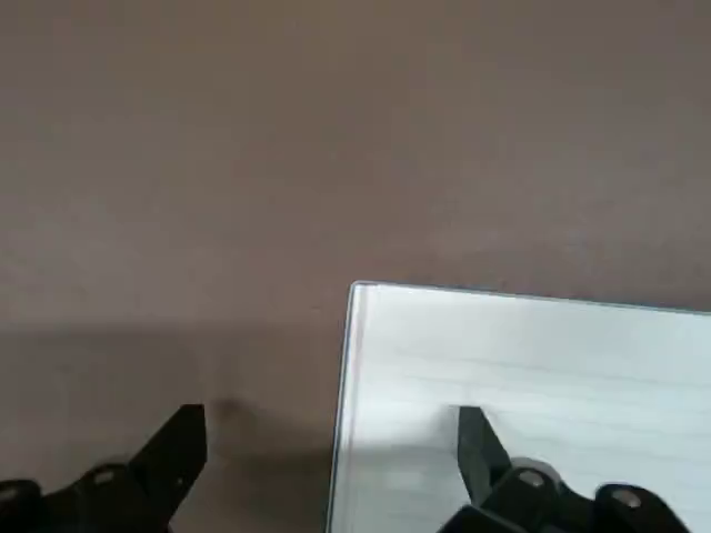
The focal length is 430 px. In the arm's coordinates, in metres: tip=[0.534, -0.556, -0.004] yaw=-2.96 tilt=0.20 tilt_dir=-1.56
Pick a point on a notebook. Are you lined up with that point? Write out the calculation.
Notebook: pixel (591, 389)
Spot straight below the gripper: (334, 412)
Offset right in the picture ≈ 0.088 m
Offset up in the picture ≈ 0.009 m
Picture right, in the arm's axes = (cos(yaw), sin(yaw)) = (cos(-2.96), sin(-2.96)) = (-0.984, -0.181)
Picture up, in the arm's axes = (-sin(yaw), cos(yaw)) = (0.181, -0.984)
Move = offset right · picture right + offset up · picture up = 0.088 · (-0.984, -0.181) + 0.009 · (0.181, -0.984) = (-0.085, -0.025) m
Goal = tip + move = (0.534, -0.556) + (-0.085, -0.025) = (0.449, -0.581) m
Distance to move = √((-0.085)² + (-0.025)²) = 0.089 m
Lined up (within 0.02 m)? 0.089 ≥ 0.02, so no
